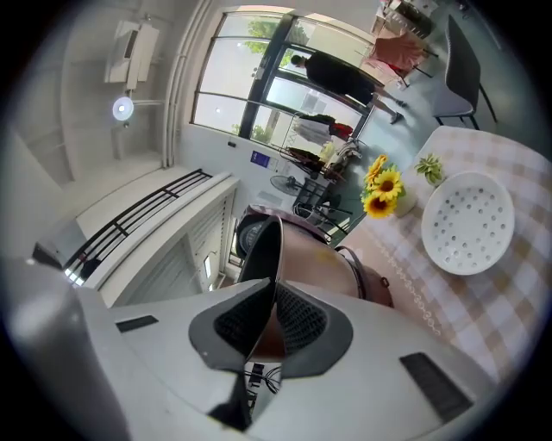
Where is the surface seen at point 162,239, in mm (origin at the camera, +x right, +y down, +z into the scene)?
(-1589, 291, 1482)

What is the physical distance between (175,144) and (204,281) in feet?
15.093

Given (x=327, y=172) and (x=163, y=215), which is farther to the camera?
(x=327, y=172)

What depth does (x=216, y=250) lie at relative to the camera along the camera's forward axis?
4772mm

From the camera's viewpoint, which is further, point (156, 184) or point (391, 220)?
point (156, 184)

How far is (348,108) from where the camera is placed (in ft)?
7.020

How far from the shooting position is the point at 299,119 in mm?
2168

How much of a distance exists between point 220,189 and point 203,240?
1.532m

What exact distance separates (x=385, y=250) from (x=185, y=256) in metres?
3.405

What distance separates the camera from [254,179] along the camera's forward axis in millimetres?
3325

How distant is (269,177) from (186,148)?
2.675m

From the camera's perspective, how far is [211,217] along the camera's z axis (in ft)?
10.957

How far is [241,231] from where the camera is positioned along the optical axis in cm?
34.1

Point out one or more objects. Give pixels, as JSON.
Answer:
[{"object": "pot", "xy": [310, 259]}, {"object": "white perforated steamer tray", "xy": [467, 221]}]

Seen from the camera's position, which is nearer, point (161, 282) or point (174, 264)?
point (161, 282)

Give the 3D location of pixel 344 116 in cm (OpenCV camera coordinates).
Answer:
(152.1, -226.3, 226.9)

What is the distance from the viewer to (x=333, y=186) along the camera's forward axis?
114.02 inches

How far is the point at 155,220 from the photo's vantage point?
1531 mm
